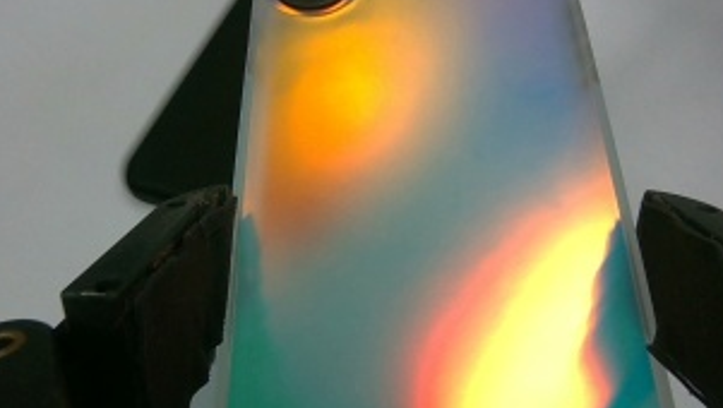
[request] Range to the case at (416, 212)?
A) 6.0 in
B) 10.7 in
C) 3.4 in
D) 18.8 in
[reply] C
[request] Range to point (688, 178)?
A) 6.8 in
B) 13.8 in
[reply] A
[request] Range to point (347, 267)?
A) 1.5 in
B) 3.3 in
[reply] B
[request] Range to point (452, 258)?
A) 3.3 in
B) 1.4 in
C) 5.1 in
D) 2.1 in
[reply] A
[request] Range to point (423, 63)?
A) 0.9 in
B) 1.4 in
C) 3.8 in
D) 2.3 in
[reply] C
